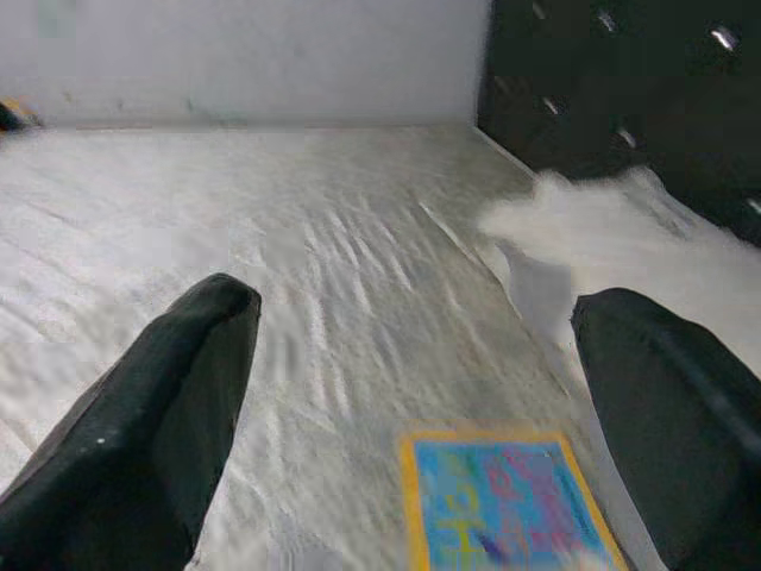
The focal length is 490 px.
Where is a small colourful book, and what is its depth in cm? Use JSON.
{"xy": [505, 501], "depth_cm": 46.1}
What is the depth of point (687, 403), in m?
0.068
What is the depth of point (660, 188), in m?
0.766
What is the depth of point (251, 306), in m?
0.095
